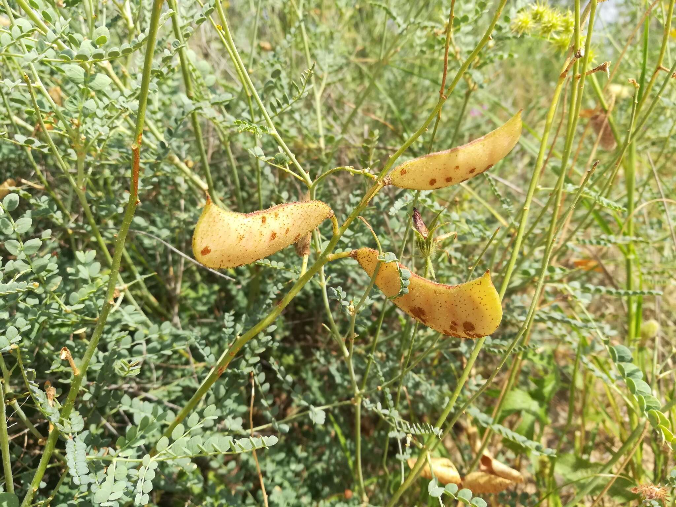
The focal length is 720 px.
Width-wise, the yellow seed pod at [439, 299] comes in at 9 mm.
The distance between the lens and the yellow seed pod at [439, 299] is 151 mm.
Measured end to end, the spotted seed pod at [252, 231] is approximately 29 mm.
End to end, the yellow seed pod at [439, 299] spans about 34 mm.
